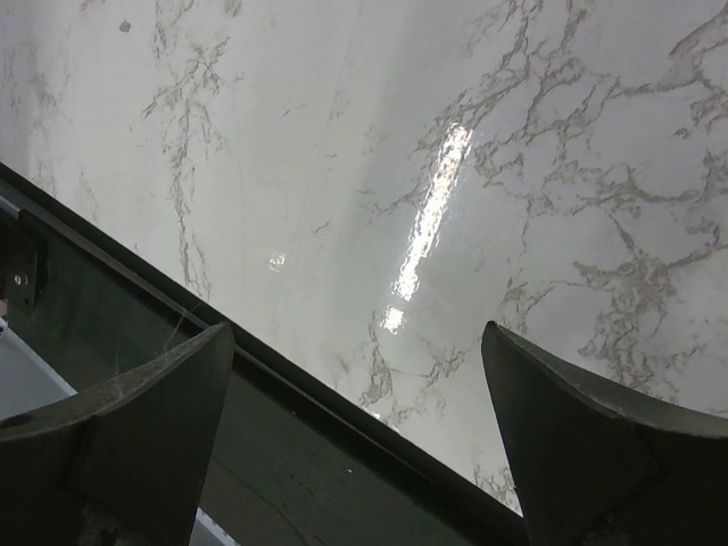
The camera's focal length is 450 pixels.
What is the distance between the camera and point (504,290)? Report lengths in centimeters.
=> 18.6 cm
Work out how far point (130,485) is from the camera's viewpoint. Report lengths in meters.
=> 0.084 m
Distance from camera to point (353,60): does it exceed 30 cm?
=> No
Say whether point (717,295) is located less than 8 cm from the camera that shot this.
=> No
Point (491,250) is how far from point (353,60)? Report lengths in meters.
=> 0.108 m
